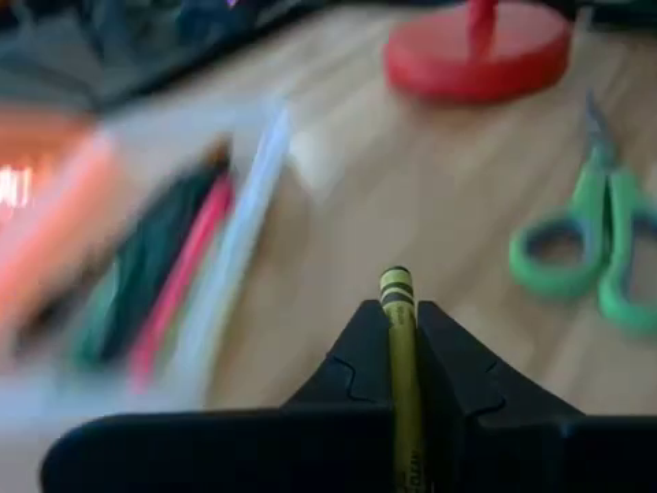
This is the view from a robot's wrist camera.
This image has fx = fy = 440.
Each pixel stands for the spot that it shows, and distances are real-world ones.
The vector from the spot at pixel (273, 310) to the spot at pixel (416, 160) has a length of 13.6 cm.
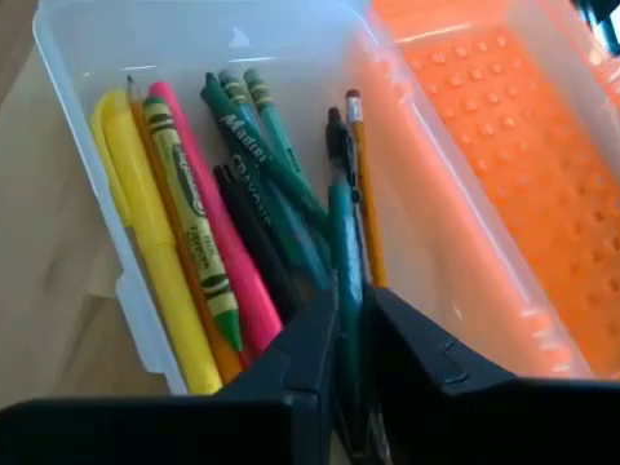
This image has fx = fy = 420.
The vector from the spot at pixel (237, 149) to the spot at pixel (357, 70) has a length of 8.2 cm.
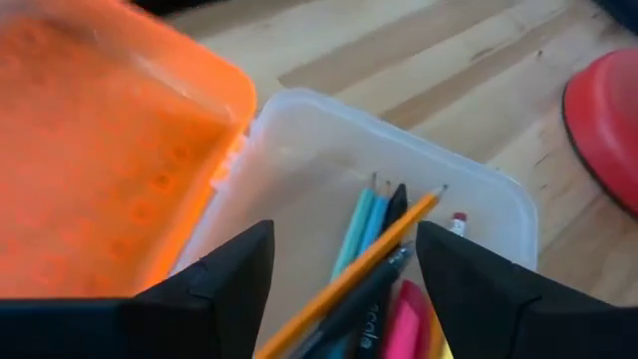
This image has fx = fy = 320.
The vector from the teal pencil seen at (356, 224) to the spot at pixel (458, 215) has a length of 6.2 cm.
